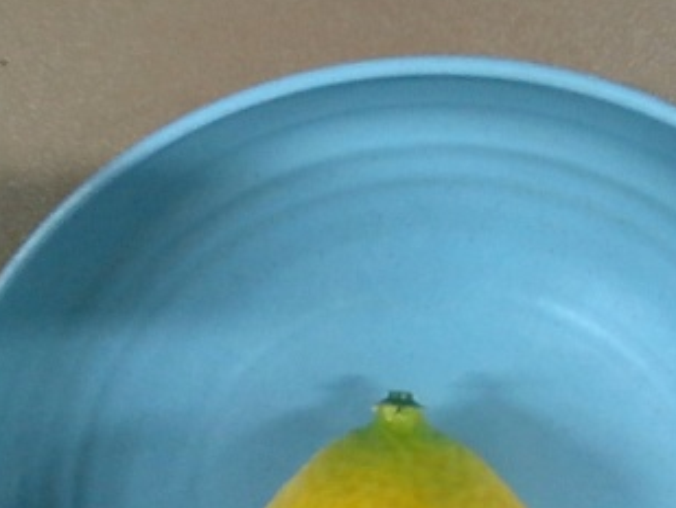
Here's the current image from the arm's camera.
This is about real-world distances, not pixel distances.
Distance between point 491,239 and point 267,469 please
No need to be exact. Spell it out.

sixty-six millimetres

Check whether the distance from the camera to point 327,500 is below 81 millimetres. True or false?

false

I want the one farther from the camera, point 493,93 or point 267,469.

point 267,469

Estimate the camera's range to point 302,414. No need to be exact. Spell it out.

one hundred seventy-three millimetres

What depth would a depth sensor at the camera report for point 491,239? No need to be exact. Spell it out.

one hundred sixty millimetres

Next, the distance between point 493,93 and point 302,414. No need to be exact. Spell it out.

seventy-four millimetres

